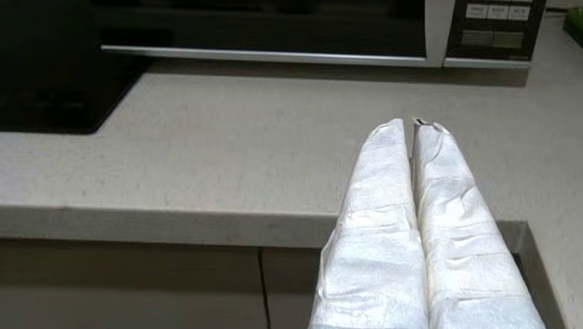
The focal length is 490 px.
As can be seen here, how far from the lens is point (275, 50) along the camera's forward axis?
547 millimetres

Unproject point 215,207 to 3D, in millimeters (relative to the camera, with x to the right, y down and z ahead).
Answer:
(-59, 35, 397)

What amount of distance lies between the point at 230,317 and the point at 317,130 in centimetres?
20.7

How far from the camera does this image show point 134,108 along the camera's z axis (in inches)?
20.86

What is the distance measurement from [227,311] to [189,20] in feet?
1.004

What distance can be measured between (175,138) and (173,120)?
34 mm

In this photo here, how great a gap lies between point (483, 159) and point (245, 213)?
0.212m

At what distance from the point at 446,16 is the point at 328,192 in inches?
9.24

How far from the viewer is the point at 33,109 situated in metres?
0.535

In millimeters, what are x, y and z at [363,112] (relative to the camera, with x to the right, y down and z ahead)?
(73, -52, 481)

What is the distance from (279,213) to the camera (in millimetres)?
389

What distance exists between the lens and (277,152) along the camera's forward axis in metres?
0.445

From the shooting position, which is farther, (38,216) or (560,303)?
(38,216)

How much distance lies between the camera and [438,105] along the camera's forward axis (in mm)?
484

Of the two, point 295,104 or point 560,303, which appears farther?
point 295,104

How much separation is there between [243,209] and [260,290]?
0.368 ft

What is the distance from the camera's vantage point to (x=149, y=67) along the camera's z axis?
0.597 meters

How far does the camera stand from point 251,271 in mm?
451

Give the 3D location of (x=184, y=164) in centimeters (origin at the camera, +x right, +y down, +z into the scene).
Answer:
(-9.3, 0.1, 44.6)

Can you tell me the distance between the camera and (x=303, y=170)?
1.383ft
